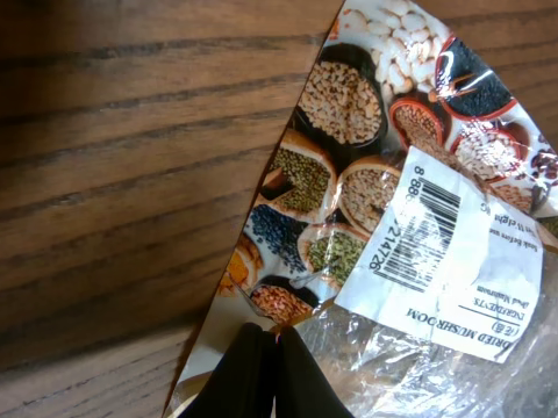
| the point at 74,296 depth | 7.0 cm |
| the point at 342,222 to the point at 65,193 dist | 5.9 cm |
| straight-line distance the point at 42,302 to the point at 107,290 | 1.1 cm |
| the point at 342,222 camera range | 9.1 cm |
